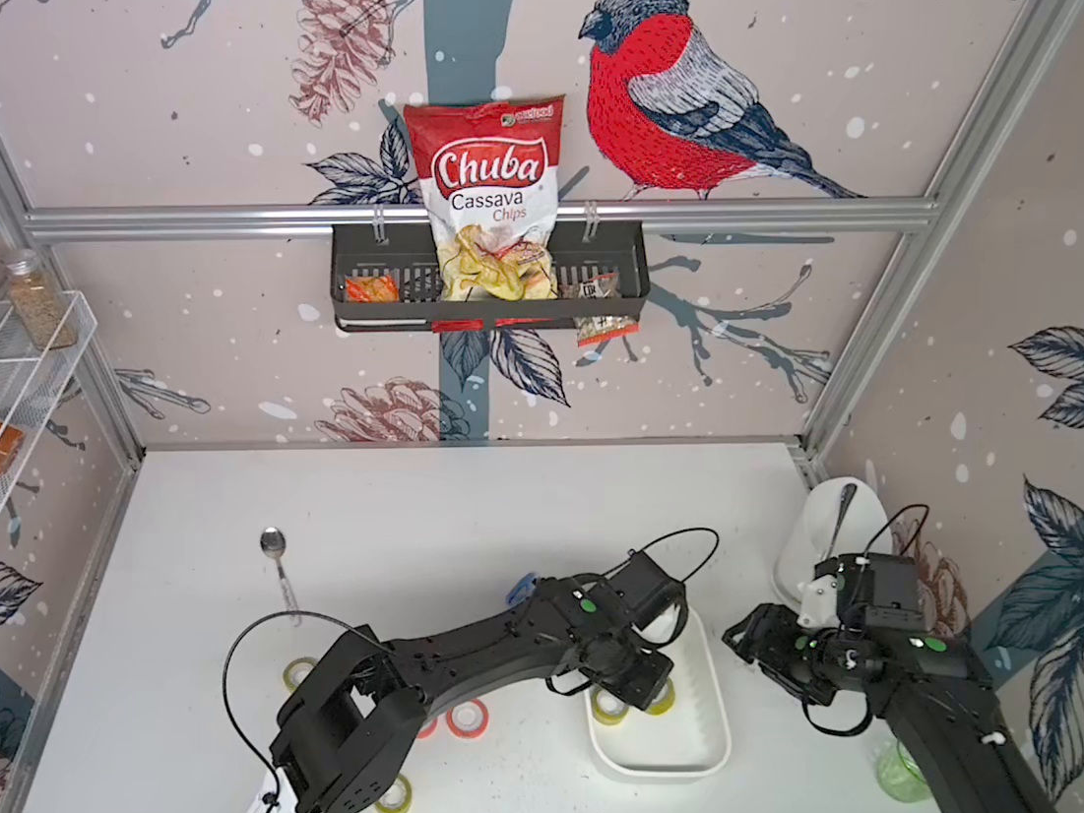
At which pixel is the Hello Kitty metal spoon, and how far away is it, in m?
(273, 539), 1.092 m
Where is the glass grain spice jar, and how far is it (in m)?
(48, 317), 0.867 m
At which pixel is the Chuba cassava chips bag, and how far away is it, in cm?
(488, 168), 81.8 cm
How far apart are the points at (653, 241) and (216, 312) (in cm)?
65.2
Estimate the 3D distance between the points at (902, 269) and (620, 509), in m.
0.512
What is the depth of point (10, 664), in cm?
95.2
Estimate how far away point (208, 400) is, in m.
1.217
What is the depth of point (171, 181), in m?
0.922
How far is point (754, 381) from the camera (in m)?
1.209
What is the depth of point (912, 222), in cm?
94.2
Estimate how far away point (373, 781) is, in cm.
52.9
